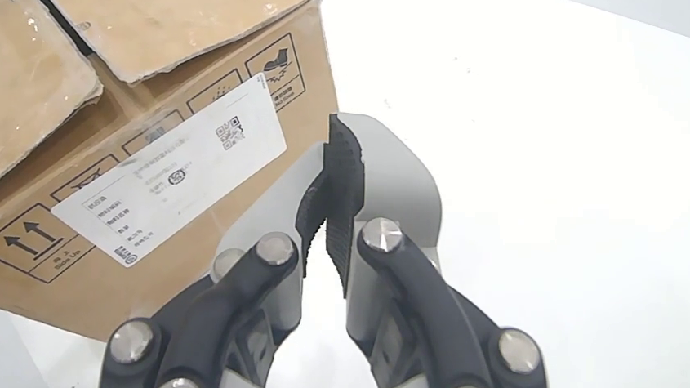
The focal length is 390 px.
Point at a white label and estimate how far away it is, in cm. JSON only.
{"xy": [179, 176], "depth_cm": 22.9}
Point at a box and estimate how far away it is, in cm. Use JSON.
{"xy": [19, 119], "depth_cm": 18.4}
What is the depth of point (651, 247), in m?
0.264
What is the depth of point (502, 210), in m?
0.297
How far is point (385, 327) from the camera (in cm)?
8.3
